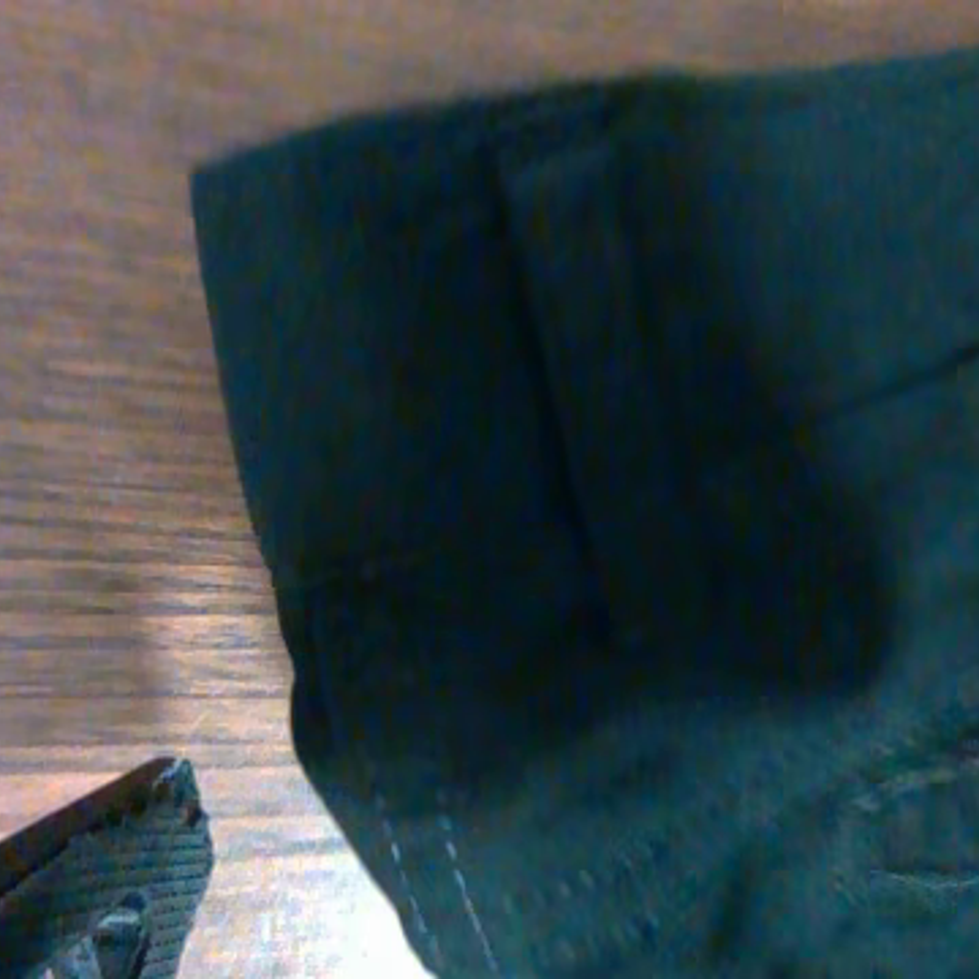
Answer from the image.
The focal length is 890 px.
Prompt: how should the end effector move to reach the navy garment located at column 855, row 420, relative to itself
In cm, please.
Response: 4.0 to the right / 2.2 up / 6.1 forward

